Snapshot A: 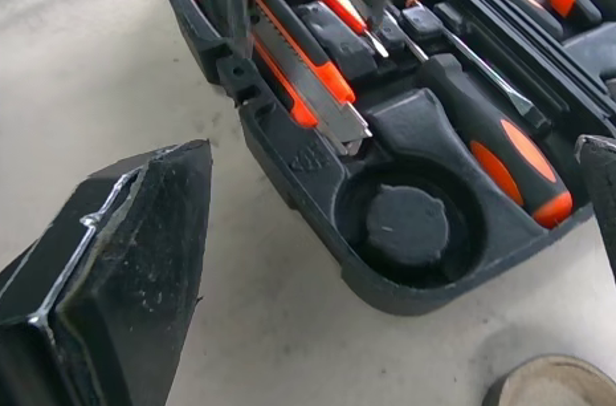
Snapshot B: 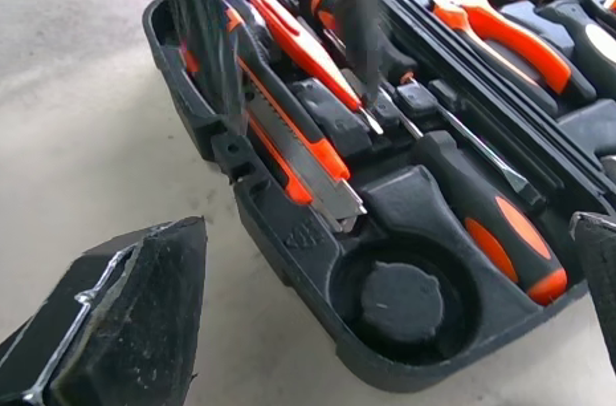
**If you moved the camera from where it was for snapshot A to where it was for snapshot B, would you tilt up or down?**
up

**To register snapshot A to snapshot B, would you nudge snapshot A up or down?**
down

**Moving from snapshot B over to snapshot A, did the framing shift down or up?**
down

